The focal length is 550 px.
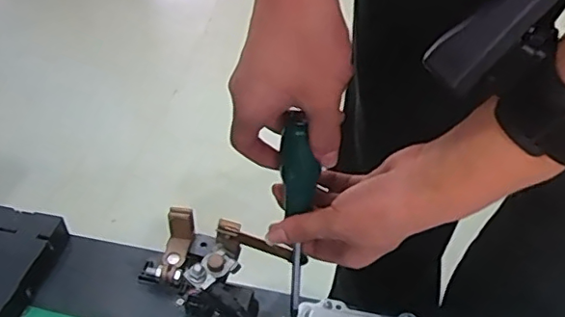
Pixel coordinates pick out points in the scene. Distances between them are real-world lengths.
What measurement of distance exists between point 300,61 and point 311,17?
2.4 centimetres

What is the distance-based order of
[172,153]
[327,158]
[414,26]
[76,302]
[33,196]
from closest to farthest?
[327,158], [414,26], [76,302], [33,196], [172,153]

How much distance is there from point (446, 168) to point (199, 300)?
0.812ft

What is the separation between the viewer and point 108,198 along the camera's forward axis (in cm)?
114.1

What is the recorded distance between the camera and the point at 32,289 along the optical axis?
19.78 inches

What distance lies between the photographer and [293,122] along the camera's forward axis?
0.383m

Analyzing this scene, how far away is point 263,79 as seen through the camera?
13.13 inches

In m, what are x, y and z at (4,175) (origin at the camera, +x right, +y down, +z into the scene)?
(-0.704, 0.041, 1.309)

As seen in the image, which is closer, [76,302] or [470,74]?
[470,74]

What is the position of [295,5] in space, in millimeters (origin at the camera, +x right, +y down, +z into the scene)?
(6, -85, 320)

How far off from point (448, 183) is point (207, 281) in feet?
0.787

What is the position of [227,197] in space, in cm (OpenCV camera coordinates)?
(-11.3, 7.8, 110.1)

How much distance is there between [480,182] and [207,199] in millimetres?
812

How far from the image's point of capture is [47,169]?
1.174 meters

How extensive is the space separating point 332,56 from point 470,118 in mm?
91

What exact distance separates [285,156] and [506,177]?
5.51 inches

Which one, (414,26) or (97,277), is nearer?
(414,26)

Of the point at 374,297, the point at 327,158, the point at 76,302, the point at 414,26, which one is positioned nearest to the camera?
the point at 327,158

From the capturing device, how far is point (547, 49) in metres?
0.309

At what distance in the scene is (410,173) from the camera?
365 mm

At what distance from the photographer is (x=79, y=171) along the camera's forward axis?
3.983ft

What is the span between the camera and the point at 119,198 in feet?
3.710
